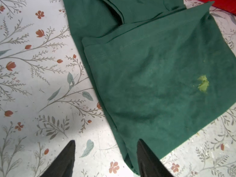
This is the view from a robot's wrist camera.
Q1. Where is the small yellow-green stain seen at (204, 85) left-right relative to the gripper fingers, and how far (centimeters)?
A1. Looks like 18.1 cm right.

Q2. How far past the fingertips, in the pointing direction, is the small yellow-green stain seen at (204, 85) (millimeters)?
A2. 105 mm along the approach axis.

